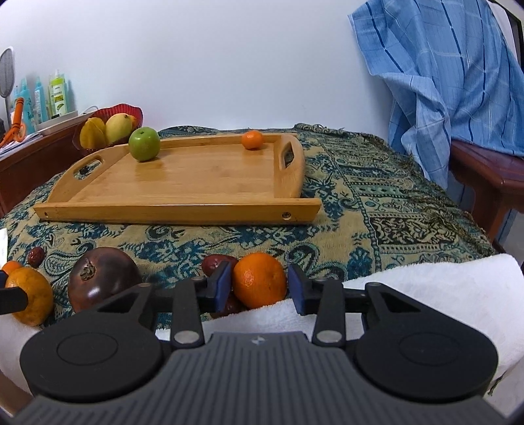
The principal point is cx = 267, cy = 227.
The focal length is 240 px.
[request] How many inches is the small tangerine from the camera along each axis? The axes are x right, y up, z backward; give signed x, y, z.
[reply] (-0.5, 4.5, -15.5)
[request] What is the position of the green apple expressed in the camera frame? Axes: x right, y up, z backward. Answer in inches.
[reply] (-7.7, 4.3, -14.6)
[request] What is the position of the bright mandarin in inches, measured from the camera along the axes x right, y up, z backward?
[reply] (0.0, -1.8, -6.0)
